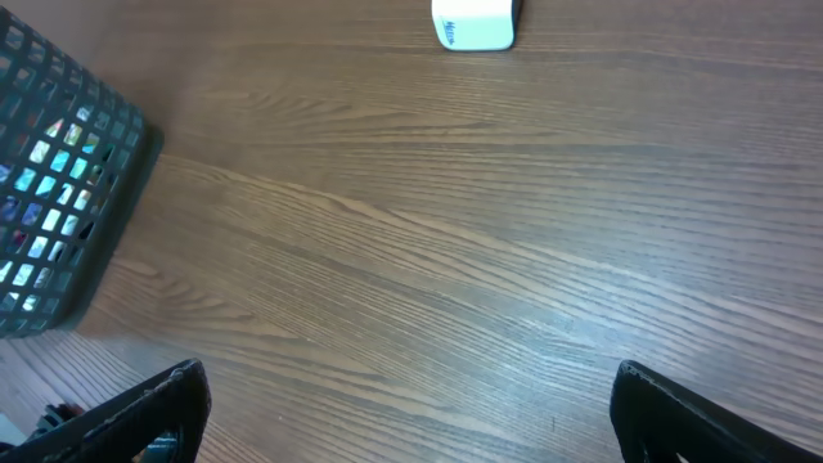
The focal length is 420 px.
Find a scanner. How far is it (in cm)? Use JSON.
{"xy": [475, 23], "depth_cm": 45.3}
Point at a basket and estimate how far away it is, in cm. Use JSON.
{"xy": [64, 193], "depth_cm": 53.6}
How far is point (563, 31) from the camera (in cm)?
45.7
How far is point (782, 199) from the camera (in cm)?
33.3
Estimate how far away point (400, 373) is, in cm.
40.1
